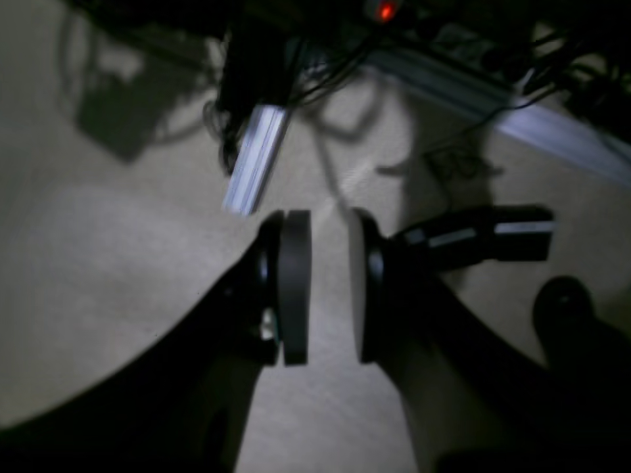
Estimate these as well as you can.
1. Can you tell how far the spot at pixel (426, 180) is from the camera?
around 30 centimeters
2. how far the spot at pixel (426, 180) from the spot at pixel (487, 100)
around 7 centimeters
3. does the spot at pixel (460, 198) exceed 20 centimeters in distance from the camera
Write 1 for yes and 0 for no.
1
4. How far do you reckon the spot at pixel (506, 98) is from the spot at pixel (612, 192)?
around 12 centimeters
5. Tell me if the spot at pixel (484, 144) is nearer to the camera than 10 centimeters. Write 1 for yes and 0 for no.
0
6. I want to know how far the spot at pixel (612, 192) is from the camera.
around 28 centimeters
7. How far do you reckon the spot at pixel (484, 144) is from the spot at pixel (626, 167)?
around 11 centimeters
